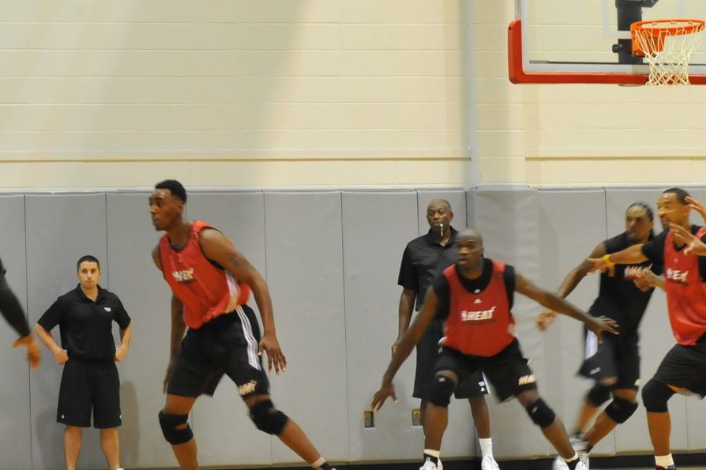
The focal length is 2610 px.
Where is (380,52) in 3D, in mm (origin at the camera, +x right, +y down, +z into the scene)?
(262, -1755, 25185)

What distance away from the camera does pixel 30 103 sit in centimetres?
2385

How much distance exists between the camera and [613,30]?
72.8 ft

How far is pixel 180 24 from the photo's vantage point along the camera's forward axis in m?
24.5

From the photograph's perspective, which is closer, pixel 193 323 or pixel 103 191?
pixel 193 323

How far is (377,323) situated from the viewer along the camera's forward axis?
81.2 feet

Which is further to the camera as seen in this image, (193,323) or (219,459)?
(219,459)

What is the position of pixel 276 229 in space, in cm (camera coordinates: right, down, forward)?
(-71, -5, 2447)

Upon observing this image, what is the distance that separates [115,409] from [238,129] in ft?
10.3

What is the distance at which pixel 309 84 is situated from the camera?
24.9 m

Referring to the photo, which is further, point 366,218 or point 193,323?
point 366,218

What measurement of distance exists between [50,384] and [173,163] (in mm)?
2435

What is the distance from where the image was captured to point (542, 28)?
73.5 ft

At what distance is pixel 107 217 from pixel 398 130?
10.2 feet

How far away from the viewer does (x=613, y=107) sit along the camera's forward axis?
84.8 feet

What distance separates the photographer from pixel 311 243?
24.6 metres

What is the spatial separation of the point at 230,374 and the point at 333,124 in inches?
382

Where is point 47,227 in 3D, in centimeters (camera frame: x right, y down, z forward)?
(-277, -6, 2368)

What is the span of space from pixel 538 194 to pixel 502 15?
1754 mm

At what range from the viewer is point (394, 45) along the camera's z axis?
25.2m

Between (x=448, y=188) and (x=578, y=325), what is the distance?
1.84 meters
